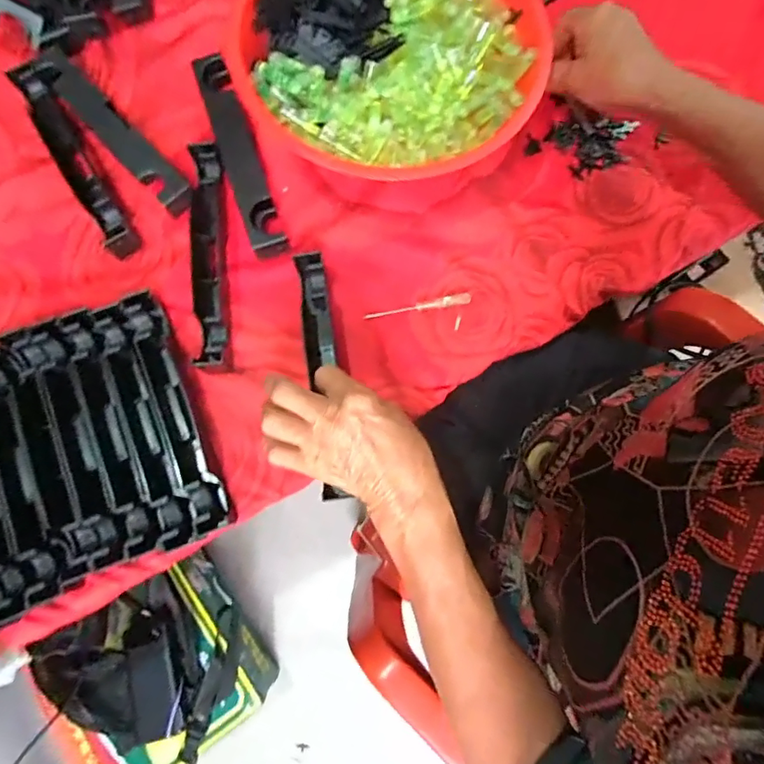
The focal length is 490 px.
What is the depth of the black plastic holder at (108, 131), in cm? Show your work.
Edges: (42, 55), (189, 206)
Real size ≈ 18.5 cm
Size in pixels = √((189 - 42)² + (206 - 55)²) = 211 px
Distance = focal length · real size / size in pixels = 490 · 18.5 / 211 = 43.0 cm
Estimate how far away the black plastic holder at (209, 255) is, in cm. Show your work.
Edges: (205, 143), (212, 369)
Real size ≈ 18.5 cm
Size in pixels = √((212 - 205)² + (369 - 143)²) = 226 px
Distance = focal length · real size / size in pixels = 490 · 18.5 / 226 = 40.1 cm
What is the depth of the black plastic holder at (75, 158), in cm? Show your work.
Edges: (27, 62), (131, 255)
Real size ≈ 19.1 cm
Size in pixels = √((131 - 27)² + (255 - 62)²) = 219 px
Distance = focal length · real size / size in pixels = 490 · 19.1 / 219 = 42.7 cm
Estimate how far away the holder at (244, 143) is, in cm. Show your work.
Edges: (208, 56), (272, 256)
Real size ≈ 18.3 cm
Size in pixels = √((272 - 208)² + (256 - 56)²) = 210 px
Distance = focal length · real size / size in pixels = 490 · 18.3 / 210 = 42.7 cm
